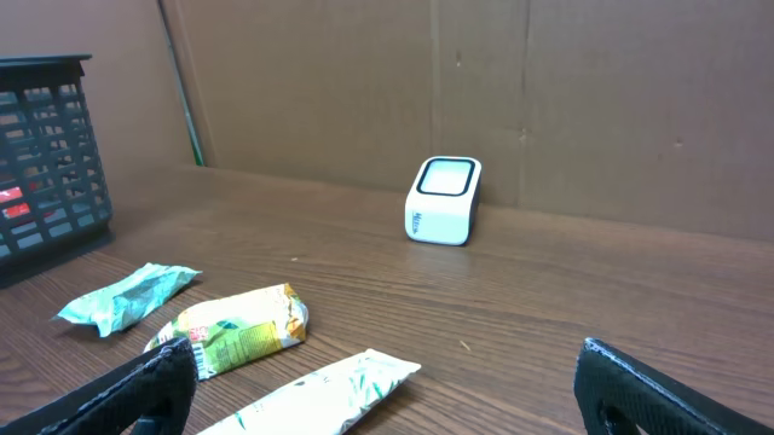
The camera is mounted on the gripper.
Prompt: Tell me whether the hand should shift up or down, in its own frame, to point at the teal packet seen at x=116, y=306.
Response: down

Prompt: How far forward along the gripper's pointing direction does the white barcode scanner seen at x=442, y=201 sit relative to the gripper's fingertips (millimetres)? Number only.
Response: 412

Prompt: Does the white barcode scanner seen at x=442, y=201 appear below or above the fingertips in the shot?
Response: above

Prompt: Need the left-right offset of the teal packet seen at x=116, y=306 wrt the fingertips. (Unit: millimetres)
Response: 283 left

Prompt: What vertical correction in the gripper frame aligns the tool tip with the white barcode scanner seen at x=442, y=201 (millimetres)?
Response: 128 down

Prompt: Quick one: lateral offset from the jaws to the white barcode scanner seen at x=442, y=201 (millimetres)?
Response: 75 right

